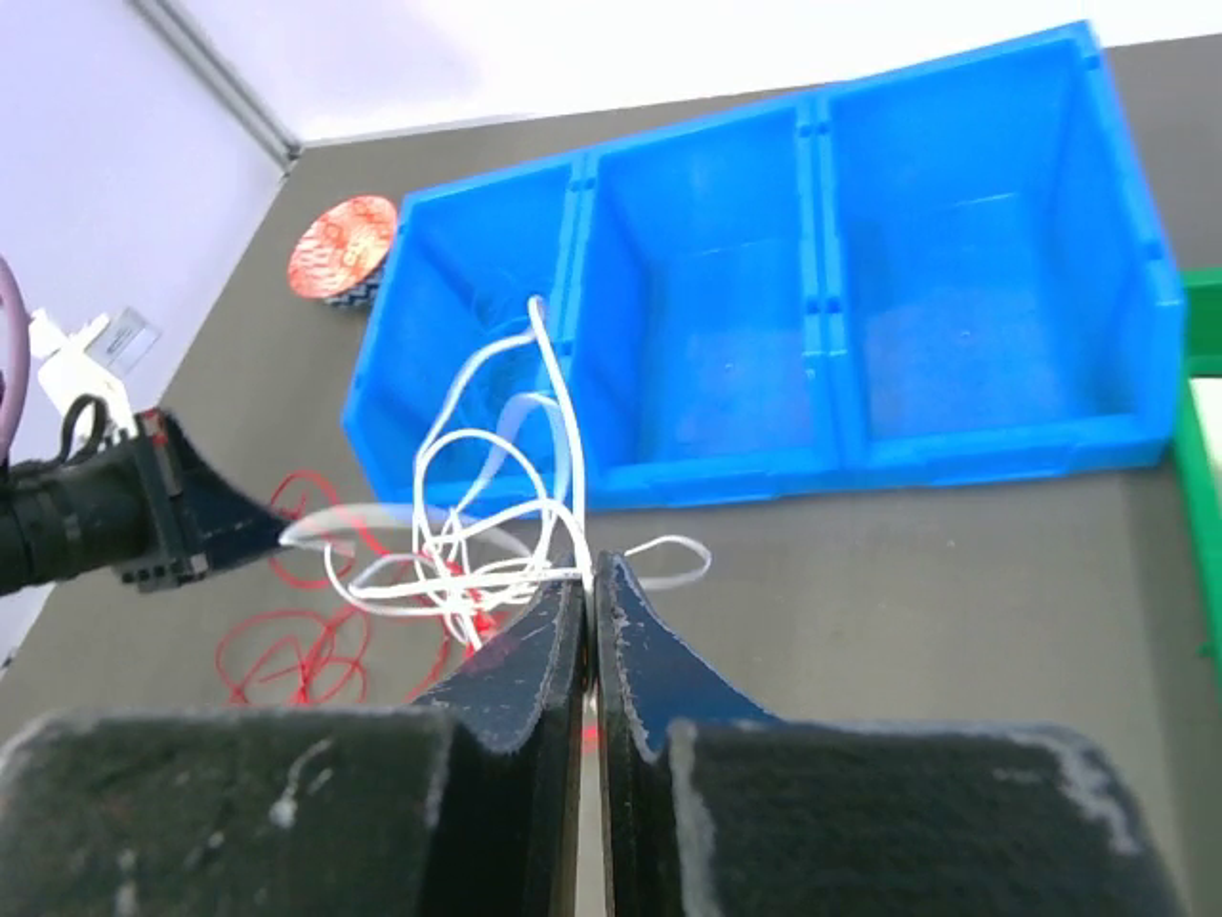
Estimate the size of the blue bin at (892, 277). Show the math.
Real size ~ 45.3 cm
Opposite edges: (349, 433), (1161, 232)
Size in the image = sqrt((1161 - 349)**2 + (433 - 232)**2) = 837 px
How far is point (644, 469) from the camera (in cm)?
45.1
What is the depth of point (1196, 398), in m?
0.347
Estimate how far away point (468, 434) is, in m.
0.564
